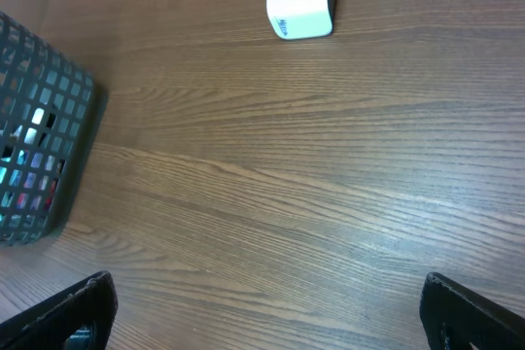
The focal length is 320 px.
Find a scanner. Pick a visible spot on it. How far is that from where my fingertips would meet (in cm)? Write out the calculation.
Where the fingertips would meet: at (265, 289), depth: about 9.5 cm
Scanner: at (299, 17), depth: about 44.0 cm
Forward = object depth - fingertip depth = 44.0 - 9.5 = 34.5 cm
Right of the fingertips: about 4.7 cm
Down from the fingertips: about -25.2 cm
Distance = sqrt(forward^2 + right^2 + down^2) = sqrt(34.5^2 + 4.7^2 + (-25.2)^2) = 43.0 cm
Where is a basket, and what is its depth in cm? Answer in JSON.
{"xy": [17, 146], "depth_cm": 50.8}
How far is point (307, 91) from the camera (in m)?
0.46
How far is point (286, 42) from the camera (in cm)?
49.5
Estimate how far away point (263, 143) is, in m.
0.47
